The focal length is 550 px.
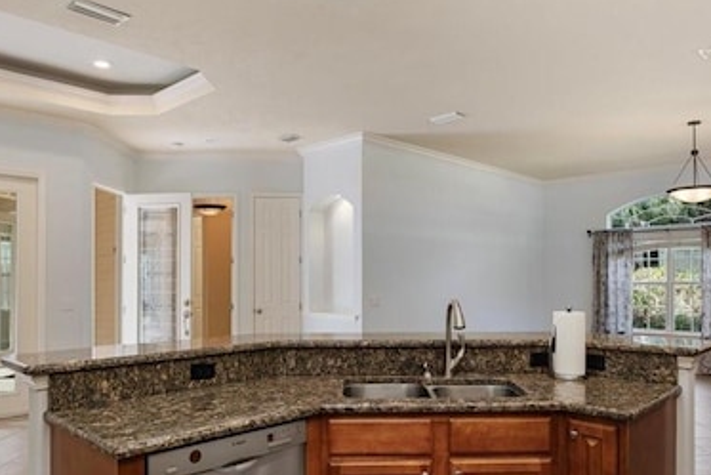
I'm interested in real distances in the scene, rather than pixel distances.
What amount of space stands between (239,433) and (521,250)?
724 centimetres

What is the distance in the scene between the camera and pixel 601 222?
835cm

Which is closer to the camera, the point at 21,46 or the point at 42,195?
the point at 21,46

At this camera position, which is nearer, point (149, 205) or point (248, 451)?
point (248, 451)

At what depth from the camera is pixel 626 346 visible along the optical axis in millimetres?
2506

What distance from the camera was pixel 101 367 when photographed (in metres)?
2.09

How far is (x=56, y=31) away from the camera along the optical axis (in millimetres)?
4036

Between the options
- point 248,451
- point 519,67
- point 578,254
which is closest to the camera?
point 248,451

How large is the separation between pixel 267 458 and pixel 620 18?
309 cm

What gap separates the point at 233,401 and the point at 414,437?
72 cm

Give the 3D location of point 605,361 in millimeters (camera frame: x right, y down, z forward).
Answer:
(1227, 611, 2609)

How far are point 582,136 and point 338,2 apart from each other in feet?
12.9

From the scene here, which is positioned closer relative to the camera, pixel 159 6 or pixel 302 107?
pixel 159 6

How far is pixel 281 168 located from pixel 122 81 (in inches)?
84.5

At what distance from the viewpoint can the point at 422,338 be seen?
9.33ft

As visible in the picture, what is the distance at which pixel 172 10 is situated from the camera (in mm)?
3231

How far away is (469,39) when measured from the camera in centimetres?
356

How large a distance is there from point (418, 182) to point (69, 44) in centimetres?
374

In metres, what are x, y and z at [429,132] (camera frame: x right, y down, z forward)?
(0.80, -1.09, 5.87)

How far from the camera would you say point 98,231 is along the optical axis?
23.7ft

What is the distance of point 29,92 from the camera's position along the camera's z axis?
193 inches

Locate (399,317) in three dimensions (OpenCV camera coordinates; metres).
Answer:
(0.51, 0.93, 6.20)

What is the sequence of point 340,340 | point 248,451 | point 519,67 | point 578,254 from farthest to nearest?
1. point 578,254
2. point 519,67
3. point 340,340
4. point 248,451
